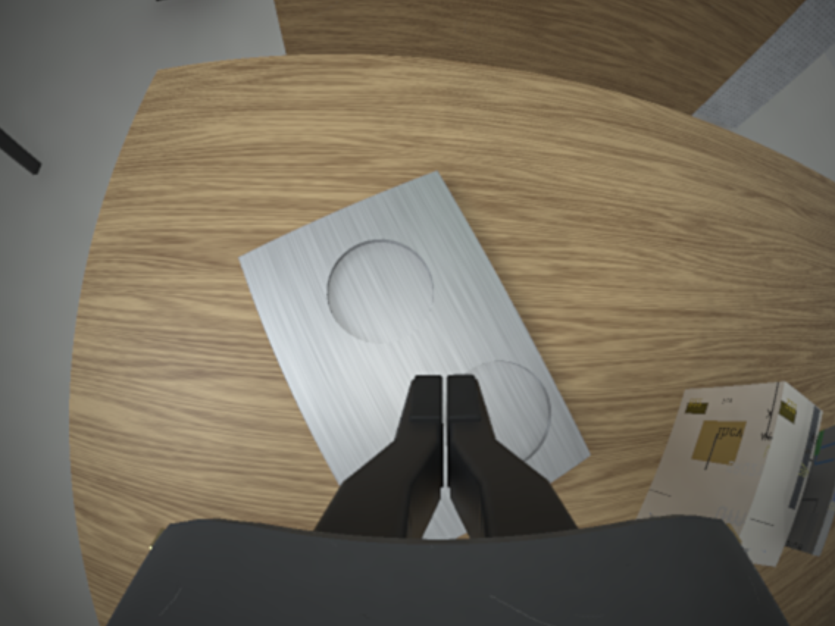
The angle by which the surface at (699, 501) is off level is 90 deg.
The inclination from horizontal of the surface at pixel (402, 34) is 90 deg.
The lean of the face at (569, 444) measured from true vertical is 90 deg.
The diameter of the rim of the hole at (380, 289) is 5.2 centimetres.
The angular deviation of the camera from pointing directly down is 11 deg.
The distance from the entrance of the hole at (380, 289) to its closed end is 0.5 centimetres.
